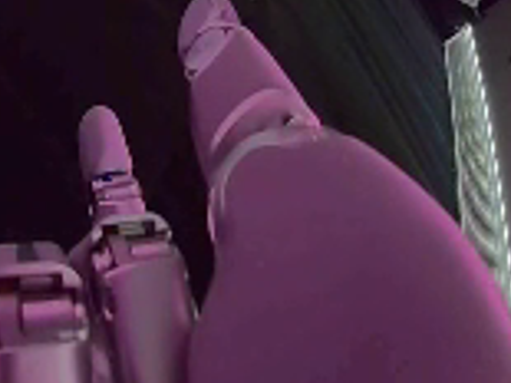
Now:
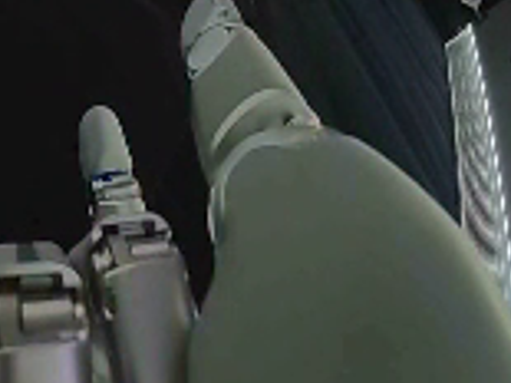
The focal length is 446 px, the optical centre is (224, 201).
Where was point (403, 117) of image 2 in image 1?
[402, 118]
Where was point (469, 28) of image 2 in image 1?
[468, 27]
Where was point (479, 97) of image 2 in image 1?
[479, 103]
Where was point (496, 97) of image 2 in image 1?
[495, 100]
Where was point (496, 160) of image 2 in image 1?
[495, 166]
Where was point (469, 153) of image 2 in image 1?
[469, 162]
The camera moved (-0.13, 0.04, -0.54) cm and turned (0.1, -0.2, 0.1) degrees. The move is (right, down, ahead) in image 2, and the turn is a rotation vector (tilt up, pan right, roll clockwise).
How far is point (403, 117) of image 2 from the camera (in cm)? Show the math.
Same point in image 1: (402, 118)
Lens distortion: too large to triangulate
Depth ≈ 178.1 cm
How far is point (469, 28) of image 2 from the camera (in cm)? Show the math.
Same point in image 1: (468, 27)
Lens distortion: too large to triangulate
Depth ≈ 282.7 cm
